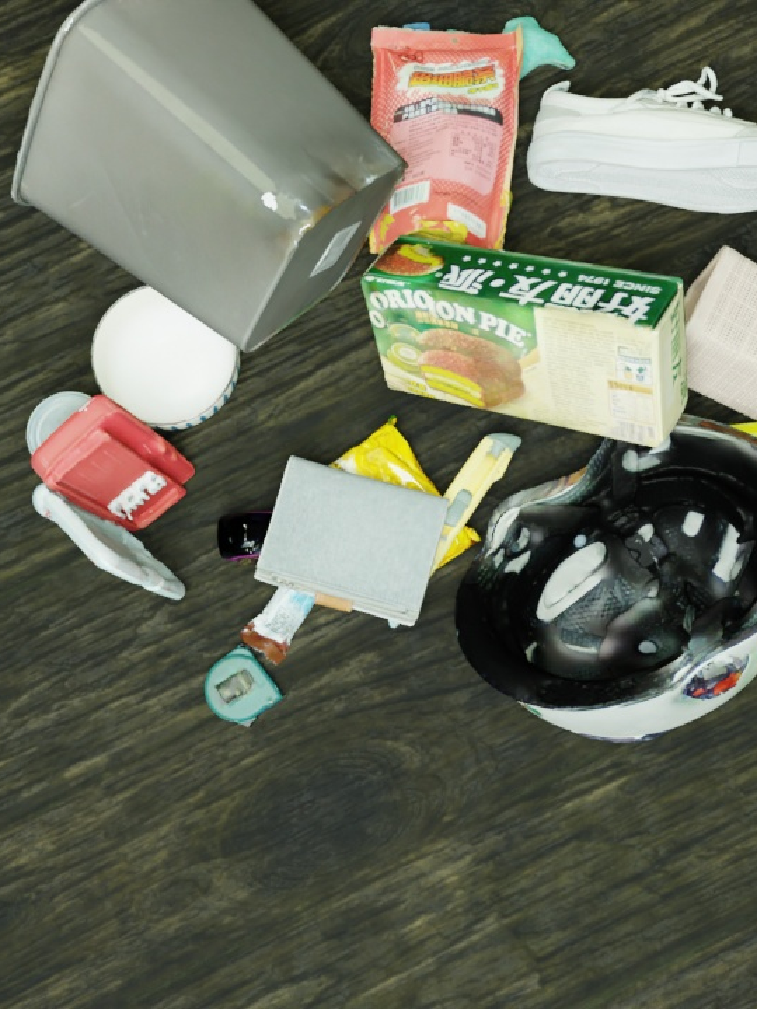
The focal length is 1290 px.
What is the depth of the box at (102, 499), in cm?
95.2
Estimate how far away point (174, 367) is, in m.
1.005
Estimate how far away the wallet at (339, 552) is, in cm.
99.0
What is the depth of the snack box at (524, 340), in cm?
96.7
